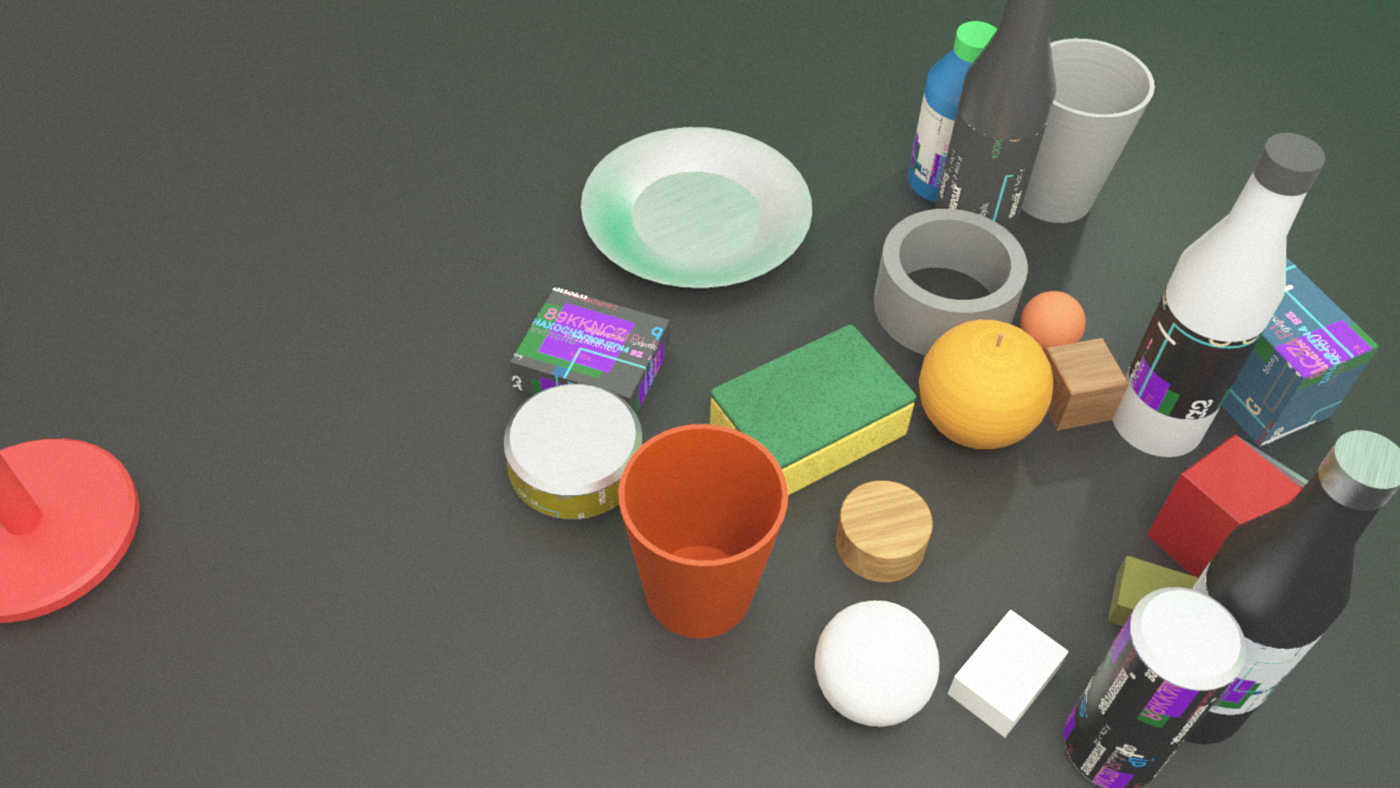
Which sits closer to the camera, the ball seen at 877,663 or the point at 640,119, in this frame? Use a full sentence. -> The ball seen at 877,663 and the point at 640,119 differ in depth, and the closer of them is the ball seen at 877,663.
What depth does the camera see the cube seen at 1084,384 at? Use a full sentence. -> By my estimate, the cube seen at 1084,384 is 79.7cm from the camera.
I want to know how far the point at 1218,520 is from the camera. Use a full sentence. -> The point at 1218,520 has a depth from the camera of 71.6cm.
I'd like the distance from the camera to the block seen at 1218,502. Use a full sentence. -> From the viewpoint of this photo, the block seen at 1218,502 is 71.0cm away.
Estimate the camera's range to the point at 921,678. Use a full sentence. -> The depth of the point at 921,678 is 65.5cm.
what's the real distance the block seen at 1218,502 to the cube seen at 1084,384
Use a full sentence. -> From the block seen at 1218,502 to the cube seen at 1084,384 it is 12.1cm.
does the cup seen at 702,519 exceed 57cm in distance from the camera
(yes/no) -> Yes
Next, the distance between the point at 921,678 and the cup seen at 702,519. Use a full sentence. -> The actual distance between the point at 921,678 and the cup seen at 702,519 is close to 16.1cm.
